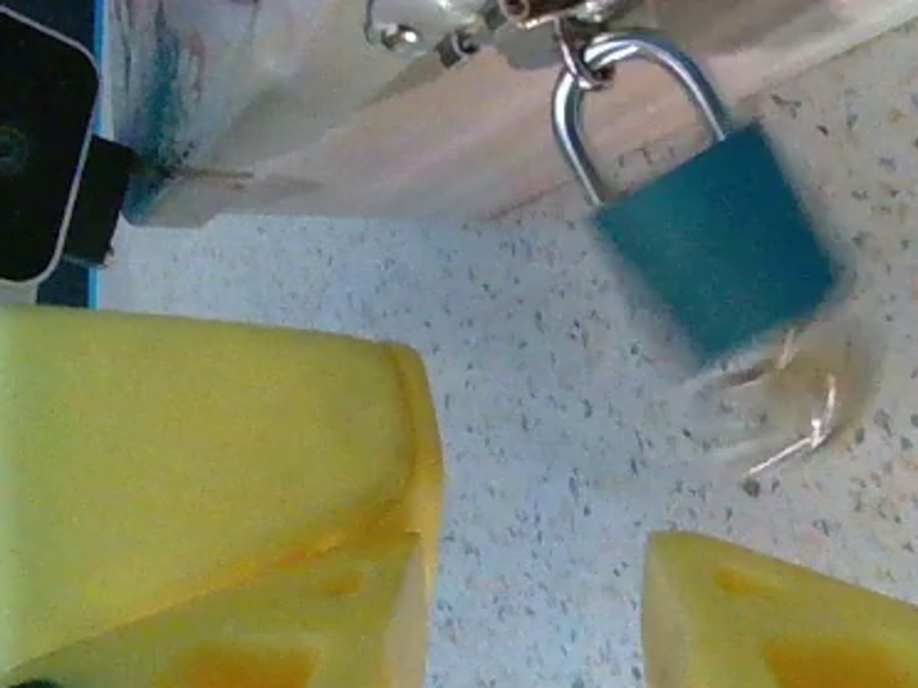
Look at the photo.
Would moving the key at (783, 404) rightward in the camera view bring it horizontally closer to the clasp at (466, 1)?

no

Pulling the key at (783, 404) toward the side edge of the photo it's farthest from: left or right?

left

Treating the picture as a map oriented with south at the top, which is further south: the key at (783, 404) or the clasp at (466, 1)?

the clasp

